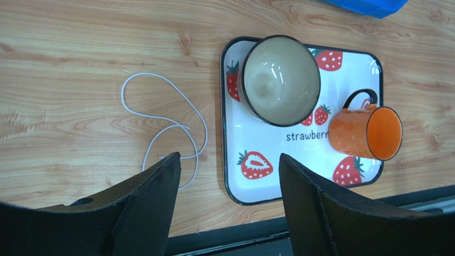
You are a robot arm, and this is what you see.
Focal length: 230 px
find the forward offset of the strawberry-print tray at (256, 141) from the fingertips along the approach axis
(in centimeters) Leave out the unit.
15.1
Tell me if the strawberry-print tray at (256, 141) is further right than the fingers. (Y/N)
Y
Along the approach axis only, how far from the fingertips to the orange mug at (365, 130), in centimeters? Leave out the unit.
15.0
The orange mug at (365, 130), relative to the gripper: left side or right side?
right
